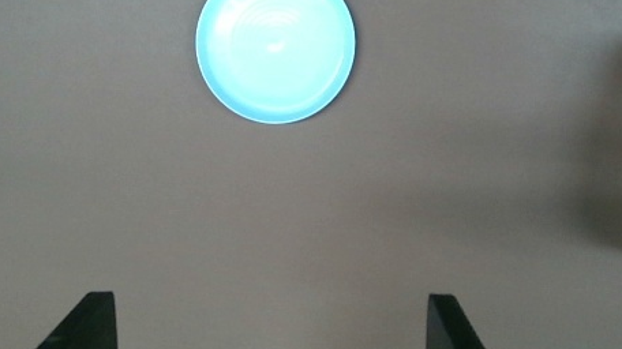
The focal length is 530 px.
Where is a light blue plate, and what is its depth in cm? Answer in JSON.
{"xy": [274, 29], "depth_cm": 61.6}
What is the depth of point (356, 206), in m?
0.65
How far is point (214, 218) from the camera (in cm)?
66.4
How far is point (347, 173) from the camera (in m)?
0.64
